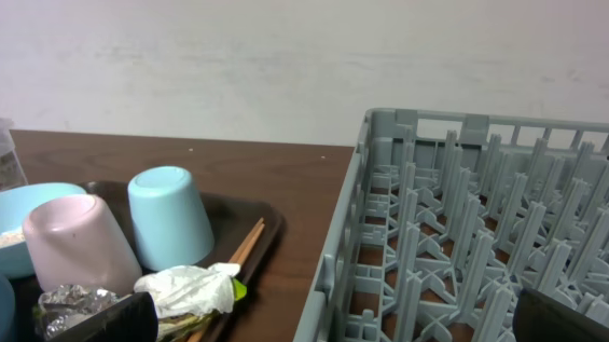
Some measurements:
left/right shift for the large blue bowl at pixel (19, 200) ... left by 32.4 centimeters
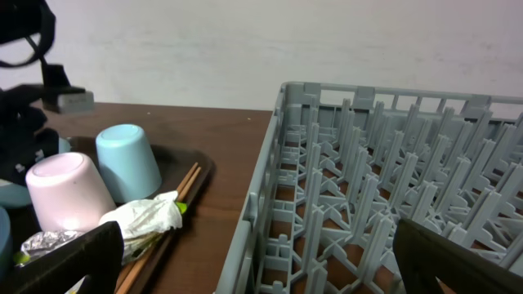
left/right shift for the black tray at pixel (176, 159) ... left by 13.5 centimeters
